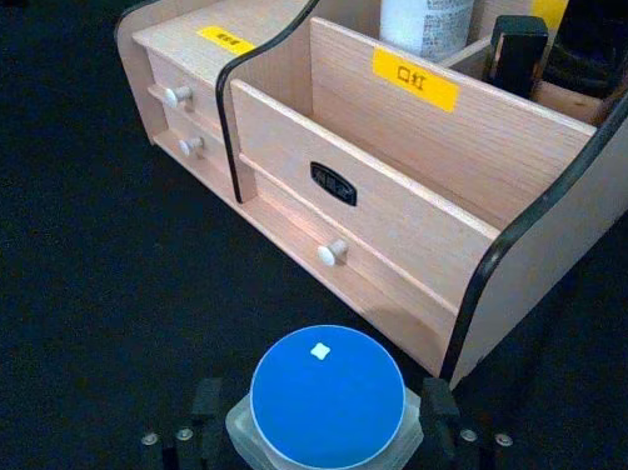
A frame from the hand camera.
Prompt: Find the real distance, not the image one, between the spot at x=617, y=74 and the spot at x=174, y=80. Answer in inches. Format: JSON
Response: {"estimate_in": 9.5}

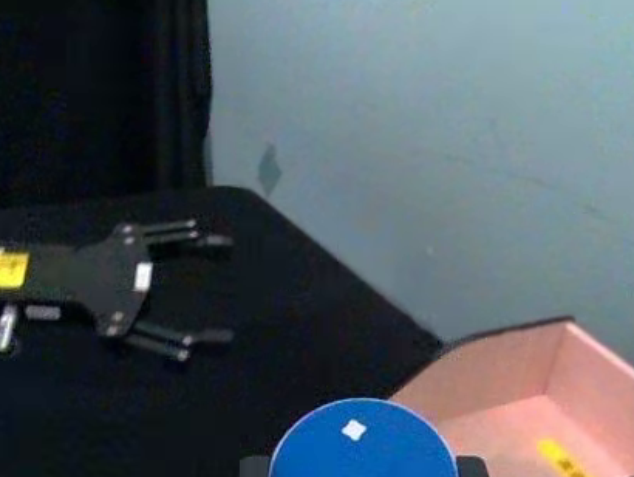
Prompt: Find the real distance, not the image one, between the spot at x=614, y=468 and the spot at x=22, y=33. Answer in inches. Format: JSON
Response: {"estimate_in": 33.9}

